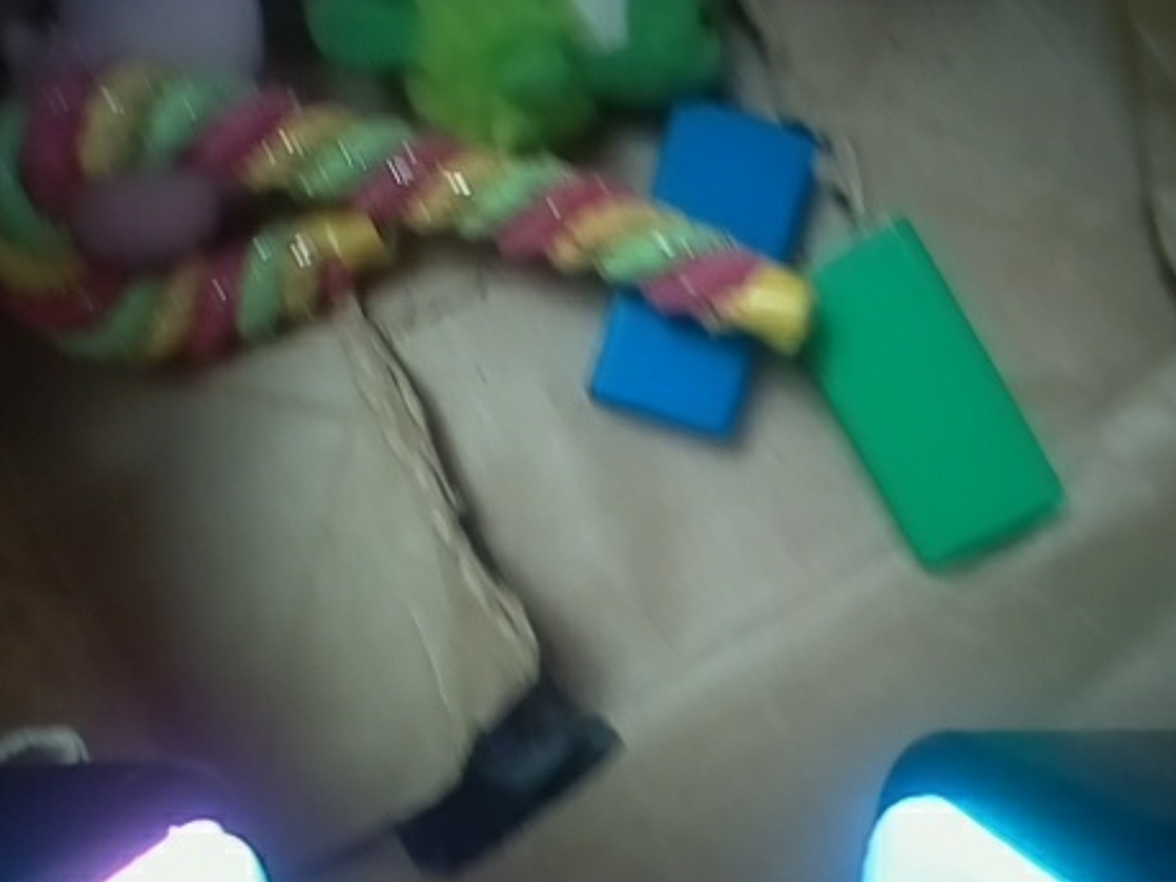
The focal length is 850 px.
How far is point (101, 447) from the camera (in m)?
0.196
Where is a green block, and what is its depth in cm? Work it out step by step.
Position in the image: (900, 365)
Opposite edges: (838, 257), (1002, 541)
Size in pixels = sqrt((1002 - 838)**2 + (541 - 257)**2) = 328 px
Physical size ~ 6.5 cm
Depth = focal length * physical size / size in pixels = 850 * 6.5 / 328 = 16.8 cm
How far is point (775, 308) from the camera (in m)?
0.154
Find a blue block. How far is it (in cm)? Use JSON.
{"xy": [736, 173], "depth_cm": 17.2}
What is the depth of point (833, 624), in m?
0.177
